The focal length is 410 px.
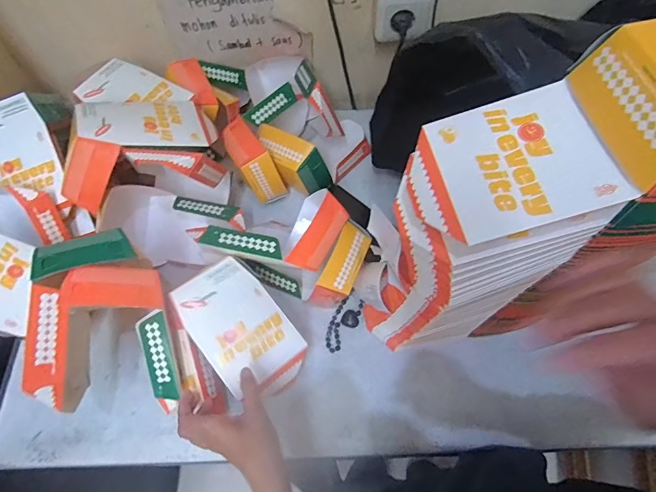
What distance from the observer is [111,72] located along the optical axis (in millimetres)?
645

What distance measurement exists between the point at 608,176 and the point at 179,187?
0.564 metres

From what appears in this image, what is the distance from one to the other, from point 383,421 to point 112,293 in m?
0.377

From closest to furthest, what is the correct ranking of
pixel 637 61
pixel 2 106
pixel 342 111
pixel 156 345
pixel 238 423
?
pixel 637 61 → pixel 238 423 → pixel 156 345 → pixel 2 106 → pixel 342 111

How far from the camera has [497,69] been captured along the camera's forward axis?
0.407 meters

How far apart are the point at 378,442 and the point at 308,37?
2.135ft

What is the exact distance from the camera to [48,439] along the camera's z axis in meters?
0.552

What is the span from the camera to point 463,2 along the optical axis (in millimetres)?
655

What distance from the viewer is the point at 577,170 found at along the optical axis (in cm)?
27.9

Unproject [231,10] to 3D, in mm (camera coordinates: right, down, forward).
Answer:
(-157, -384, 669)

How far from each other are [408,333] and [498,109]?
1.009 ft

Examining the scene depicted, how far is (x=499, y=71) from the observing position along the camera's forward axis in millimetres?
405

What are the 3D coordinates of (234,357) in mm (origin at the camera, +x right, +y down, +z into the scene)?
(-113, 136, 498)

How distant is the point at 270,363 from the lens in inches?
19.83

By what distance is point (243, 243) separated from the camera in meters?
0.528

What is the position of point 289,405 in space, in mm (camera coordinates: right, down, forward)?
(-52, 217, 559)

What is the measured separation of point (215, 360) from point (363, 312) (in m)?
0.228

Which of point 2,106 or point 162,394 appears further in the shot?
point 2,106

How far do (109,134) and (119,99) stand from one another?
14.2cm

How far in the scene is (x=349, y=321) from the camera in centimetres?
61.3

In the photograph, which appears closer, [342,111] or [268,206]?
[268,206]

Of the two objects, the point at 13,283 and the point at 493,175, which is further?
the point at 13,283

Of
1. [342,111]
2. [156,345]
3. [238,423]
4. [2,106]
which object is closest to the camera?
[238,423]
